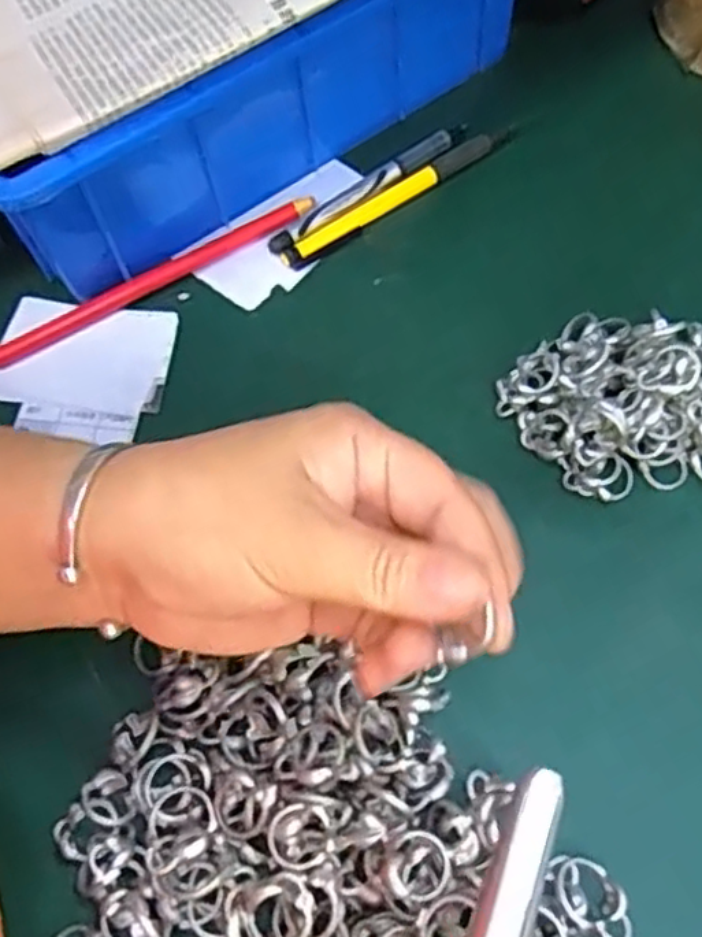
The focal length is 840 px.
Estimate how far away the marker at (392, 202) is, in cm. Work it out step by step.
Edges: (278, 254), (509, 139)
Real size parallel to the image plane ≈ 12.8 cm
Apparent size = sqrt((509 - 278)^2 + (254 - 139)^2) = 258 px
Distance from the camera = focal length * real size / apparent size = 840 * 12.8 / 258 = 41.7 cm
